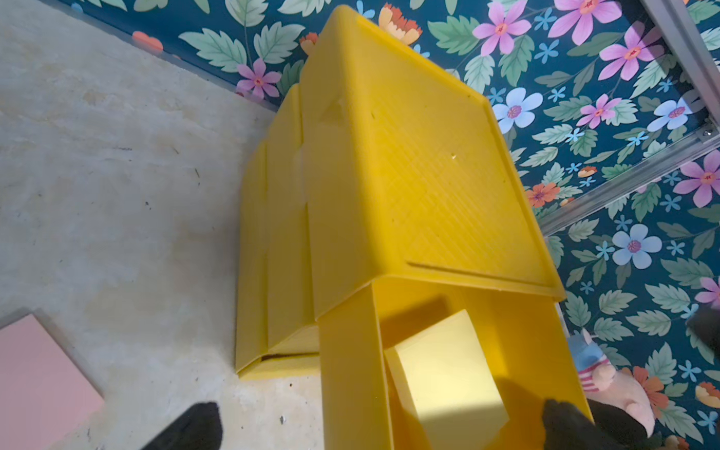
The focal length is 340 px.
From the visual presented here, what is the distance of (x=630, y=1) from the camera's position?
16.70 inches

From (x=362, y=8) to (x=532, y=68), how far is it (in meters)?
0.269

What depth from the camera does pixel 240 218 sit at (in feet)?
1.278

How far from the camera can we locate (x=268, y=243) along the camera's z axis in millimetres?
292

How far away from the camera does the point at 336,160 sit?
20.9 cm

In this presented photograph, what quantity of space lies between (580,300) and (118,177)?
86.7 centimetres

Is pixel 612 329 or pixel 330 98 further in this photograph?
pixel 612 329

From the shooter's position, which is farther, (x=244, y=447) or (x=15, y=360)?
(x=244, y=447)

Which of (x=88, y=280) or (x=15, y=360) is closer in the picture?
(x=15, y=360)

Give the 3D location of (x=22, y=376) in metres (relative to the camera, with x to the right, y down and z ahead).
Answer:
(-0.222, 0.094, 0.246)

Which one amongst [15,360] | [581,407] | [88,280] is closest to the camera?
[581,407]

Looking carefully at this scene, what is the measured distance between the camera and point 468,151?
263 mm

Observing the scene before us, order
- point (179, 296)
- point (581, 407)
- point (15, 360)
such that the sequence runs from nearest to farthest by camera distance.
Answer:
point (581, 407)
point (15, 360)
point (179, 296)

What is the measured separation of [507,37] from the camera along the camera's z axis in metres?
0.462

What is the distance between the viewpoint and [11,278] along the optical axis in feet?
0.882

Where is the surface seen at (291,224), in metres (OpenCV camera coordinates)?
(-0.049, 0.000, 0.256)

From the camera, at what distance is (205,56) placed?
467mm

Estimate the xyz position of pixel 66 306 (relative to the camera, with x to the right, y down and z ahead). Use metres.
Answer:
(-0.219, 0.057, 0.278)

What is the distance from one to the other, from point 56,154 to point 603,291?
2.999 feet

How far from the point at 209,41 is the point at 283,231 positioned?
1.034 ft

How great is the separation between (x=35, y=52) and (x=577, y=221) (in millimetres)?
942

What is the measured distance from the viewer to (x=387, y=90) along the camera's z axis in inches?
9.16

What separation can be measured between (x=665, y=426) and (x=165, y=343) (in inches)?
32.15
